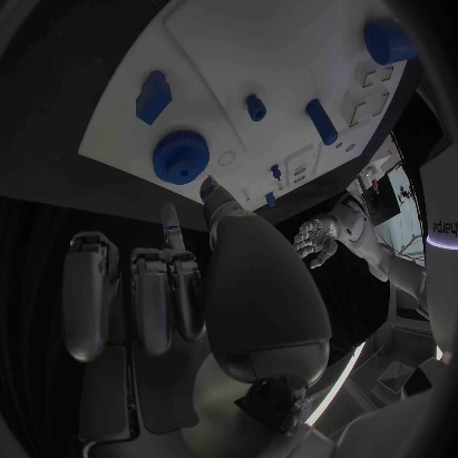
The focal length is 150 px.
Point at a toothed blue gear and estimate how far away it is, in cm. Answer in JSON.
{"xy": [181, 156], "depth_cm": 12.9}
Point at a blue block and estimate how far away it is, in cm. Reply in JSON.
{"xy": [155, 95], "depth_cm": 6.5}
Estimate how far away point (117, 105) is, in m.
0.081
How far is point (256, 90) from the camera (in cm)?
8.9
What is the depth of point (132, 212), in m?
0.222
